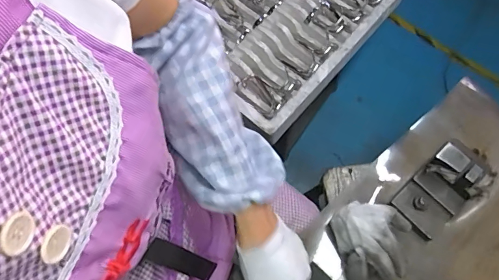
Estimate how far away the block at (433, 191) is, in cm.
47.8
